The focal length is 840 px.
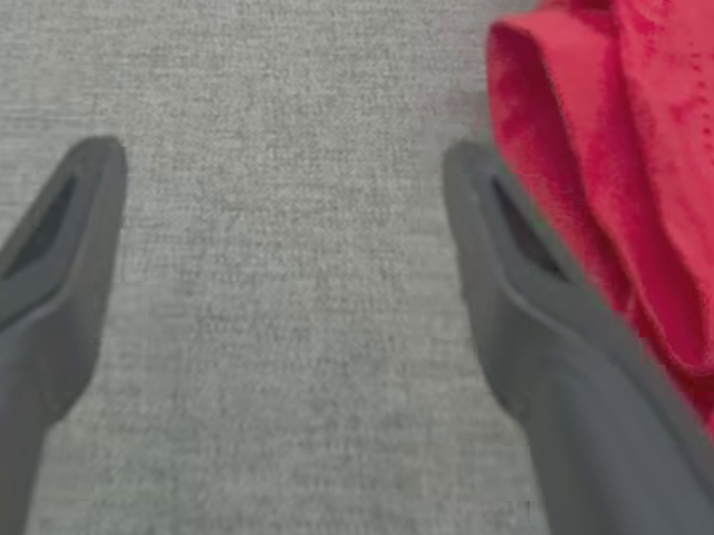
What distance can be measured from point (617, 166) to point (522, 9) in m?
0.060

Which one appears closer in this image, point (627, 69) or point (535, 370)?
point (535, 370)

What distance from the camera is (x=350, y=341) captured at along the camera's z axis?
0.134 m

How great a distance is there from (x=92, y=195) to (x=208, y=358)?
4.6cm

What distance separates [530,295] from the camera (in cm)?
8.3

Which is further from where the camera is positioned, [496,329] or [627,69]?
[627,69]

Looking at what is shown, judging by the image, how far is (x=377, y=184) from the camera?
0.490 ft

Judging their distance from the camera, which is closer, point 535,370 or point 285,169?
point 535,370

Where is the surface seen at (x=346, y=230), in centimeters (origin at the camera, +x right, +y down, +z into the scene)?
(-0.2, -0.6, 14.4)

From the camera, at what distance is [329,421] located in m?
0.127

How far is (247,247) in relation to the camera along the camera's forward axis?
5.54 inches

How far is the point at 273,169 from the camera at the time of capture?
0.150 meters

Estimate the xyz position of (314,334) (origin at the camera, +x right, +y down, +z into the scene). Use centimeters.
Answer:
(-0.7, 1.0, 13.4)

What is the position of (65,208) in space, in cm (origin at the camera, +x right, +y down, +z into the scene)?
(-3.1, -0.6, 8.9)

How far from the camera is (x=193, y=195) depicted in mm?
146

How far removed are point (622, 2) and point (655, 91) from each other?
0.063 ft

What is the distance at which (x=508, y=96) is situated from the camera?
0.502 ft

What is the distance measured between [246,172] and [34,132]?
0.133 ft

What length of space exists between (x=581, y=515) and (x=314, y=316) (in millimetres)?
69

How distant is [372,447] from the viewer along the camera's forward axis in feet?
0.413

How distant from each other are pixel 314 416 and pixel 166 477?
0.073 ft
